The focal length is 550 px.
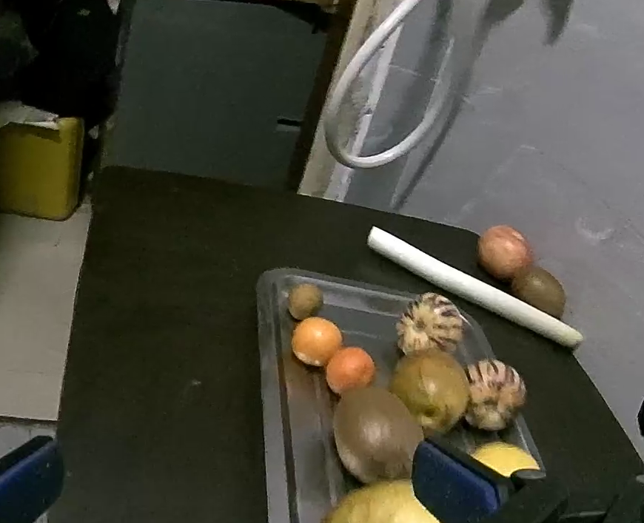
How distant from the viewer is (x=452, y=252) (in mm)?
619

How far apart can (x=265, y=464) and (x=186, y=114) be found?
38.61 inches

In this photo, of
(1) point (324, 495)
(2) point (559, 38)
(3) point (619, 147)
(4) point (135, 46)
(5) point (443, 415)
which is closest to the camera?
(1) point (324, 495)

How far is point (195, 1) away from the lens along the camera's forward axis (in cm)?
99.2

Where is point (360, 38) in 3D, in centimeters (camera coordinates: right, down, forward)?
(6.7, -34.1, 79.1)

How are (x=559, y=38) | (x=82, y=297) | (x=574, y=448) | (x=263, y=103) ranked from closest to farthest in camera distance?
(x=82, y=297)
(x=574, y=448)
(x=559, y=38)
(x=263, y=103)

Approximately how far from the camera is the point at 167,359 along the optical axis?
13.29 inches

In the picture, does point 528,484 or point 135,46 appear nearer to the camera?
point 528,484

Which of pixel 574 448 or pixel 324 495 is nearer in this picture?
pixel 324 495

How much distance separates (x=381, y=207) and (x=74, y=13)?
3.655 feet

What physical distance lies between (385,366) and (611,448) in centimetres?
22.3

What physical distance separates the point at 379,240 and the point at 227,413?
0.877 feet

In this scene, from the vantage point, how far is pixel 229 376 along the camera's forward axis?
1.130 ft

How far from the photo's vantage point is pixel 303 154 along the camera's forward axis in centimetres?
96.0

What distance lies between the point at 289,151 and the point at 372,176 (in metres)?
0.362

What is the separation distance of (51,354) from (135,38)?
765 mm

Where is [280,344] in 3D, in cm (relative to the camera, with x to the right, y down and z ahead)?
(-2.9, 5.9, 38.6)

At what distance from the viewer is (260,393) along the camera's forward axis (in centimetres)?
34.2

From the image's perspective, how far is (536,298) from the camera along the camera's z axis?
53.1cm

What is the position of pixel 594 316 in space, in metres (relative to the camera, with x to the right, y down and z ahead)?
(0.279, 0.050, 0.508)

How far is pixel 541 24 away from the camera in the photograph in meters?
0.610

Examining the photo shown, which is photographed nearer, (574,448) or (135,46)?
(574,448)

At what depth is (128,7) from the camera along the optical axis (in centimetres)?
104.1
